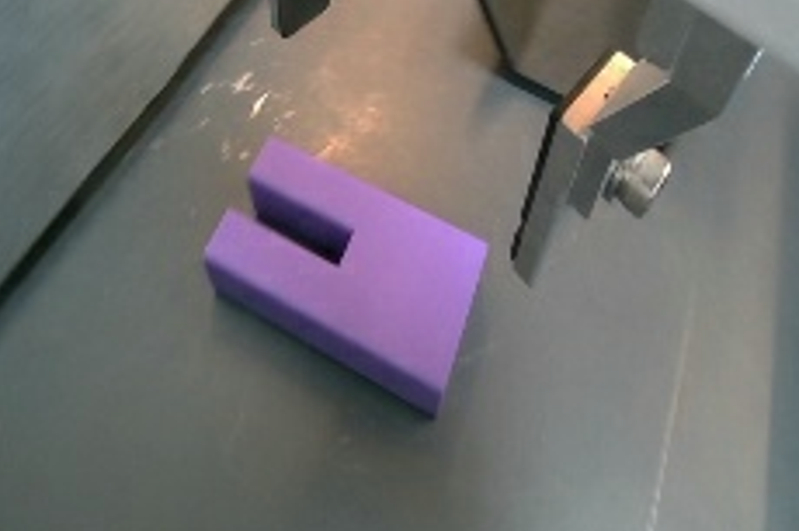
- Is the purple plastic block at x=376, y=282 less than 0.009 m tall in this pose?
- no
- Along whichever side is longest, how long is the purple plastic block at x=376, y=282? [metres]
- roughly 0.098 m
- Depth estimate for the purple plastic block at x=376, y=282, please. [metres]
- roughly 0.207 m
